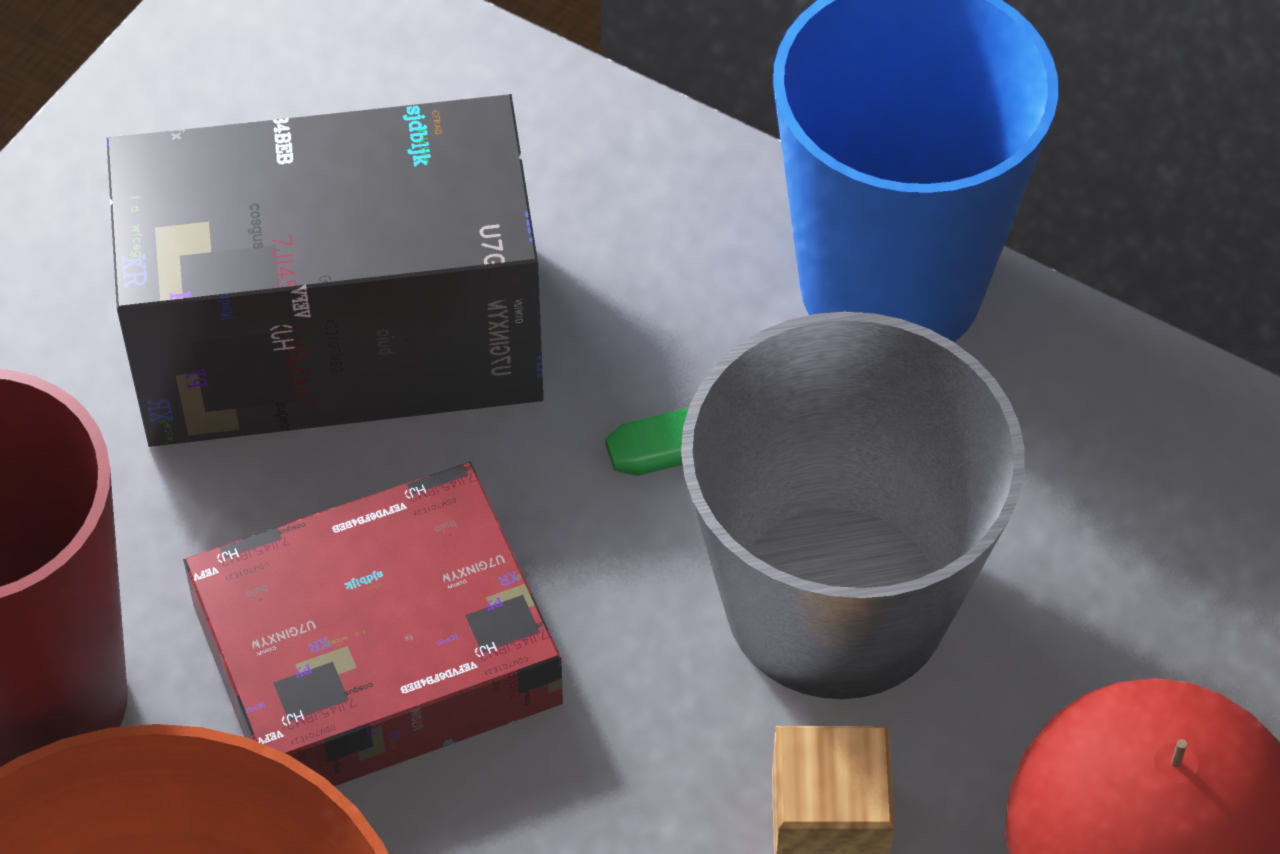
1. Camera-to-point column 568, row 36 range? I need it in cm. Roughly is fine. Reply in plain English.
The depth at point column 568, row 36 is 226 cm.
2. Are the camera and the box @ column 326, row 269 less than 40 cm apart?
No.
3. Distance from the block @ column 832, row 790 to the cup @ column 848, row 494? I need it in cm. Roughly is fine. Reply in plain English.
The distance of the cup @ column 848, row 494 from the block @ column 832, row 790 is about 11 cm.
4. Depth estimate for the block @ column 832, row 790, please. I need it in cm. Roughly is fine. Reply in plain English.
The block @ column 832, row 790 is at a depth of 82 cm.
5. Length of the straight line joining point column 748, row 143 and point column 239, row 9? I need it in cm. Roughly is fine. Reply in plain English.
The Euclidean distance from point column 748, row 143 to point column 239, row 9 measures 18 cm.
6. distance camera point column 239, row 9
I need it in cm. Roughly is fine. Reply in plain English.
Looking through the camera, point column 239, row 9 is about 102 cm away.
7. Work out how far point column 52, row 74 is from the camera's viewpoint. I need it in cm. Roughly is fine. Reply in plain English.
Point column 52, row 74 is at a depth of 224 cm.
